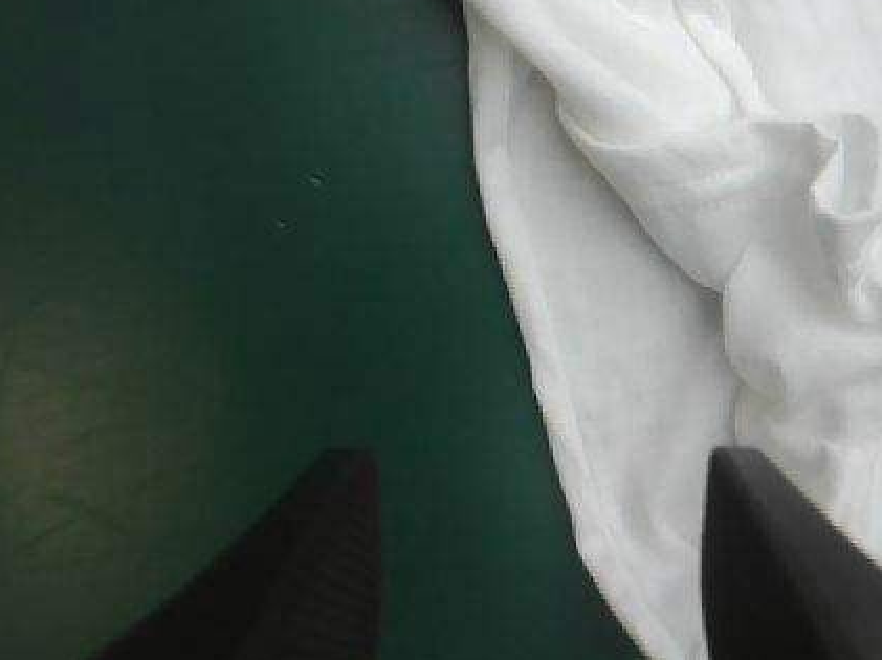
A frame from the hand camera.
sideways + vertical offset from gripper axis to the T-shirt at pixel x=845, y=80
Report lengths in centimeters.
7.5 cm right / 2.1 cm up
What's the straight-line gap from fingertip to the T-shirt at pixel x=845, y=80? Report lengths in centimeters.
approximately 17.0 cm
